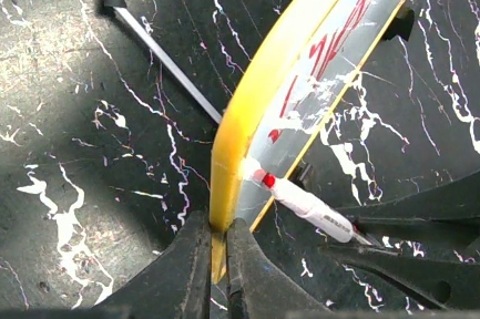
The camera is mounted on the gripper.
(1) If the marker at x=300, y=202 and the thin metal rod at x=124, y=13 were accidentally swapped, on which side of the thin metal rod at x=124, y=13 would the marker at x=300, y=202 then be, left or right?
Solution: left
(2) If the marker at x=300, y=202 and the thin metal rod at x=124, y=13 exchange spots in this image, where does the thin metal rod at x=124, y=13 sit relative to the marker at x=300, y=202, right or left?
Solution: right
